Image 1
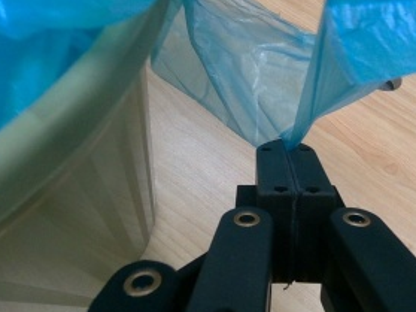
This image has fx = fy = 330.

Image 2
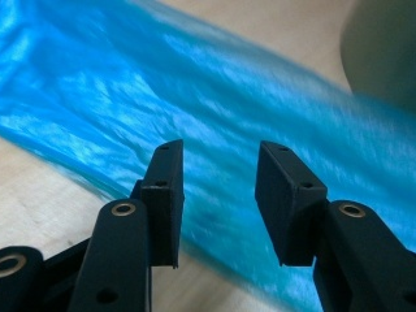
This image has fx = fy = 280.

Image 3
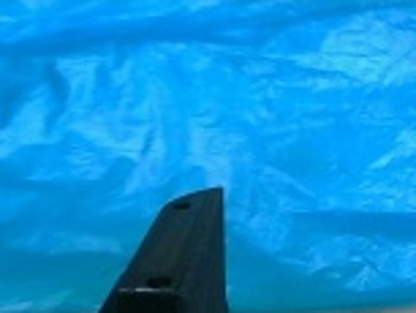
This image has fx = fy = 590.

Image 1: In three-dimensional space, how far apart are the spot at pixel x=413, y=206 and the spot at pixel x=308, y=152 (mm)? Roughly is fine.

214

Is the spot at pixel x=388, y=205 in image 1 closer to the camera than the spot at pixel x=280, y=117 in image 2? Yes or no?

no

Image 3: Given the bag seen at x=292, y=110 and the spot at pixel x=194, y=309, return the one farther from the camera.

bag seen at x=292, y=110

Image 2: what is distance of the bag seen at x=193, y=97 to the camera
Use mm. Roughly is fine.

155

